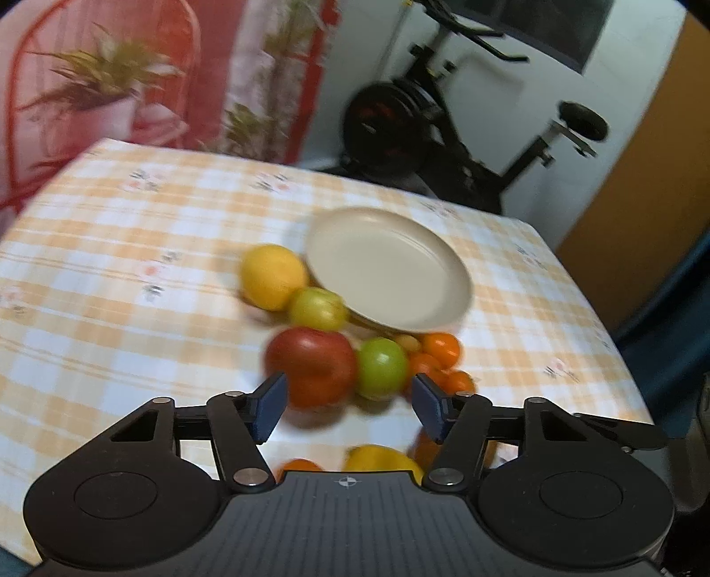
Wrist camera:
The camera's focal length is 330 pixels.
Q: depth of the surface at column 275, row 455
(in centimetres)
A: Close to 21.2 centimetres.
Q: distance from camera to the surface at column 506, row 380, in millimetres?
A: 320 millimetres.
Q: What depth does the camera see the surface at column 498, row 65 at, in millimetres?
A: Estimated at 1085 millimetres.
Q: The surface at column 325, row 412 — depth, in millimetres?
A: Depth: 247 millimetres.
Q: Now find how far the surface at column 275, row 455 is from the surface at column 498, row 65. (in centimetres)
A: Approximately 161.3 centimetres.
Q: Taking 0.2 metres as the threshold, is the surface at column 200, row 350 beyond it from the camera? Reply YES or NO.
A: YES
